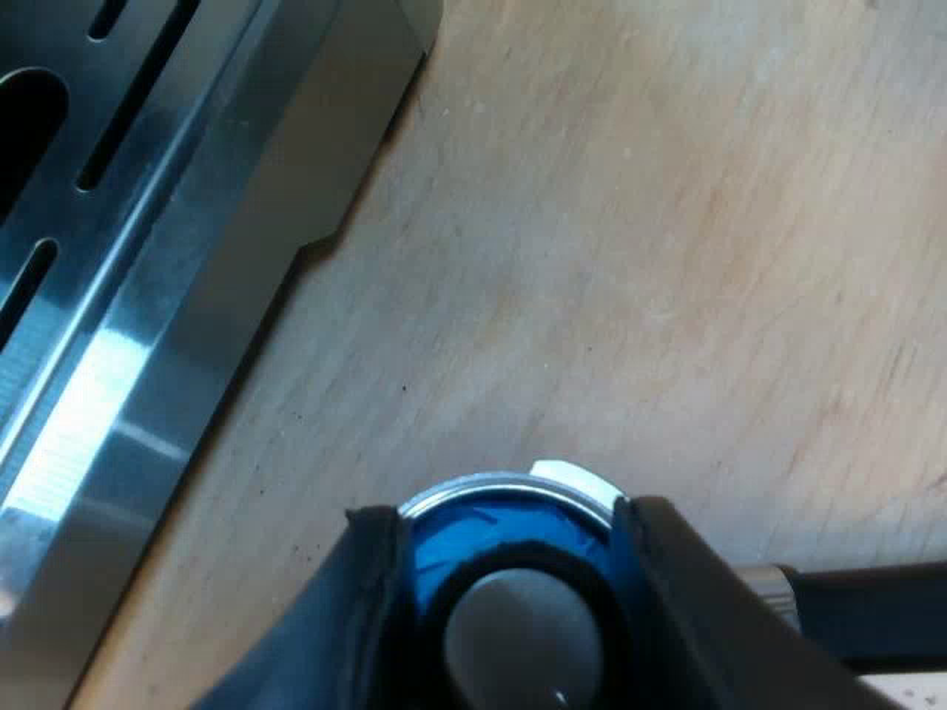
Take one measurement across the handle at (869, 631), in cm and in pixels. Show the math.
Physical size ≈ 2.1 cm
Edge pixels: (866, 570), (871, 672)
Apparent size = √((871 − 866)² + (672 − 570)²) = 102 px
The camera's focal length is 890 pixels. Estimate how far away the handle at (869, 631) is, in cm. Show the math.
Depth = focal length × physical size / apparent size = 890 × 2.1 / 102 = 18.3 cm
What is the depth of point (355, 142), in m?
0.22
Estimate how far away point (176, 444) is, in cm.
19.6
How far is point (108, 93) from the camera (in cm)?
18.9
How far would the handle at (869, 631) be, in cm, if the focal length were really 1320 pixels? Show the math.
Depth = focal length × physical size / apparent size = 1320 × 2.1 / 102 = 27.2 cm
